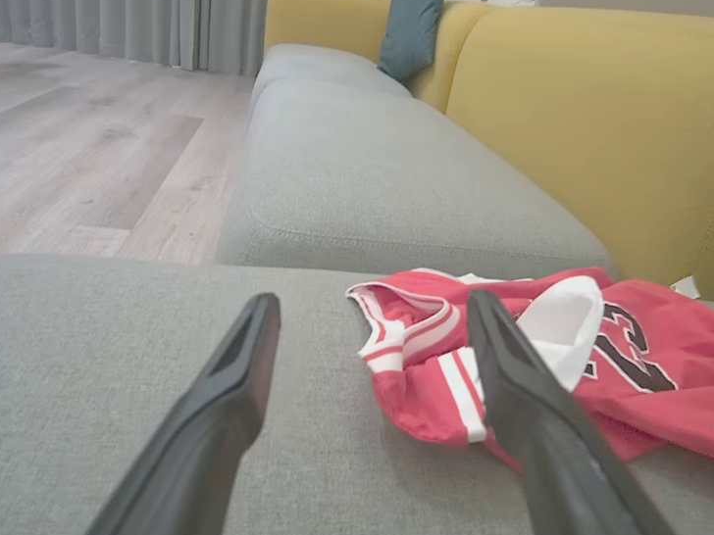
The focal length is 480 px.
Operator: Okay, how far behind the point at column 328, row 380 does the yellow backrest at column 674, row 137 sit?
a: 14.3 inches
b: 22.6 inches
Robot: a
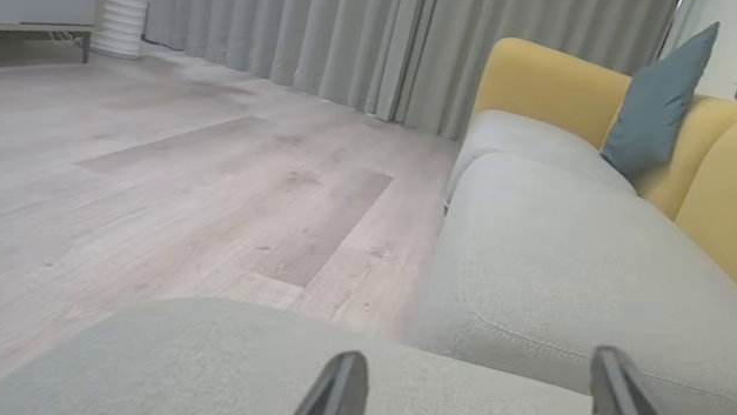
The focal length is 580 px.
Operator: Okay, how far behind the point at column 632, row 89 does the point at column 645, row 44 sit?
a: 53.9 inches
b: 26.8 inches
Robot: a
